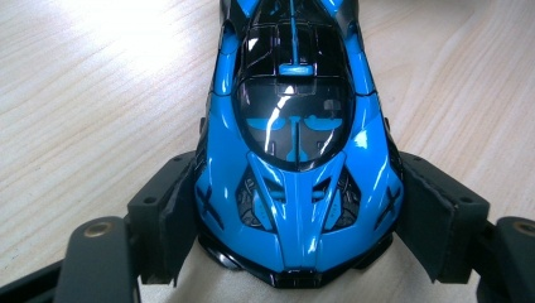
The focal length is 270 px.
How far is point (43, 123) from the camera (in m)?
0.12
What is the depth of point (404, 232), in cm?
8.2
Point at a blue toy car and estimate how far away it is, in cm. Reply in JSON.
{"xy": [299, 186], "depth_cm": 7.7}
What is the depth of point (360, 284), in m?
0.09
